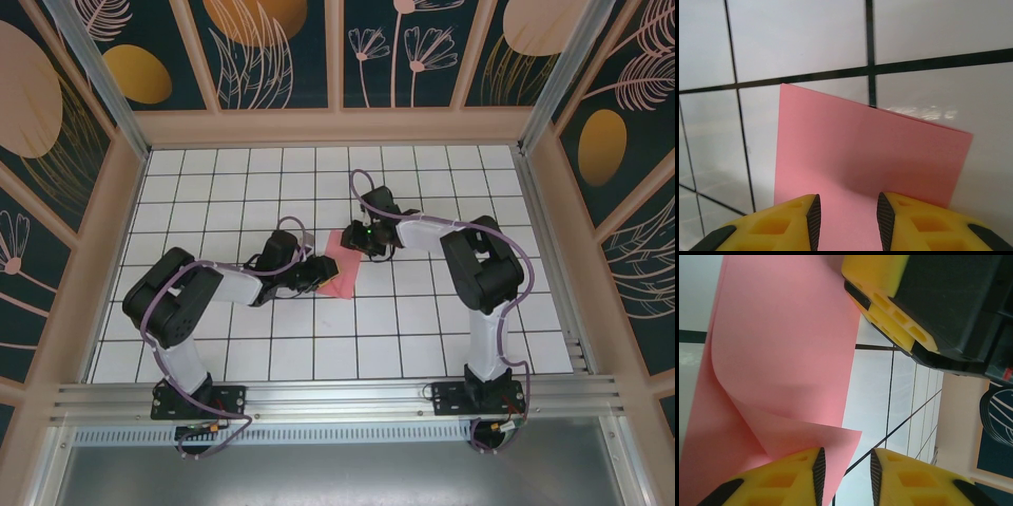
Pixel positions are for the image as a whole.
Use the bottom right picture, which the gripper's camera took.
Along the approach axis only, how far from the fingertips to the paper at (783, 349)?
About 27 millimetres, forward only.
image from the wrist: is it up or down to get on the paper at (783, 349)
The answer is up.
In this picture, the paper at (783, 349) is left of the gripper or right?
left
